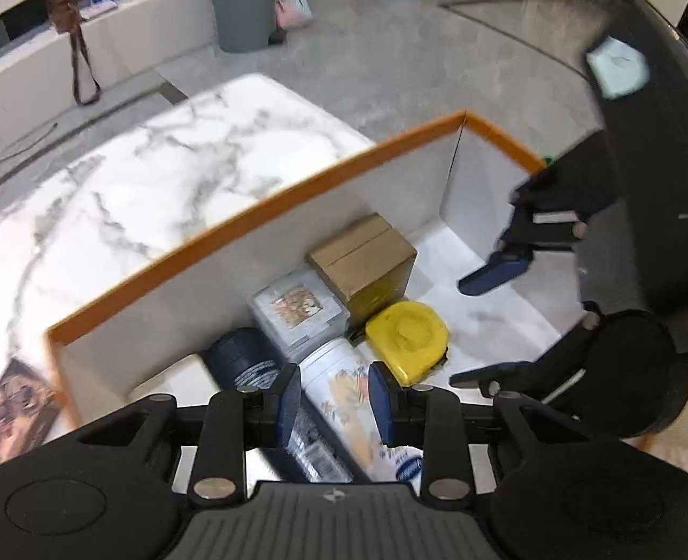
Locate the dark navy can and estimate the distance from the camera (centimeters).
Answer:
[246,359], 23.7 centimeters

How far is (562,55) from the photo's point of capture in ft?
5.328

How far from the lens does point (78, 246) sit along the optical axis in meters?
0.322

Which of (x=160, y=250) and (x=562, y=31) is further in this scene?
(x=562, y=31)

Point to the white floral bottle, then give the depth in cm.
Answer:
[342, 391], 23.4 cm

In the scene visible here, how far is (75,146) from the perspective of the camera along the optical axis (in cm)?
106.4

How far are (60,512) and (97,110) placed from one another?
5.176 ft

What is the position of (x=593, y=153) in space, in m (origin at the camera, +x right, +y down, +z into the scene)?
(0.108, -0.054, 0.142)

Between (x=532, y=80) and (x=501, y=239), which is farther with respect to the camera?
(x=532, y=80)

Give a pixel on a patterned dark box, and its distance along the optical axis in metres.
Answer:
(16, 402), 0.212 metres

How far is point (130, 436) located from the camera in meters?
0.081

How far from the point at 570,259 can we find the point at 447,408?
0.208m

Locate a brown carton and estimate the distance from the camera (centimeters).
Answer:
[358, 257], 24.9 centimeters

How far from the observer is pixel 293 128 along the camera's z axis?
42.4 cm

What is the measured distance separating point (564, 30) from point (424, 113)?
5.762 ft

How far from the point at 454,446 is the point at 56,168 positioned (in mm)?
1382

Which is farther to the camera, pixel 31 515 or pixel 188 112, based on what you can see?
pixel 188 112

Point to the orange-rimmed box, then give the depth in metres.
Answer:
[246,220], 0.194 metres

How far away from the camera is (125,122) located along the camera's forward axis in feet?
3.692

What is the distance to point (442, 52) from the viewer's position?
1.462m

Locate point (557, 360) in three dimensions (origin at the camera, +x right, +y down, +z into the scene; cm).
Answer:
(8.5, 3.2, 14.1)

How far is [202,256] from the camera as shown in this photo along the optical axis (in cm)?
19.1

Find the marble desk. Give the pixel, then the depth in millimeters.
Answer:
(129, 188), 365 millimeters
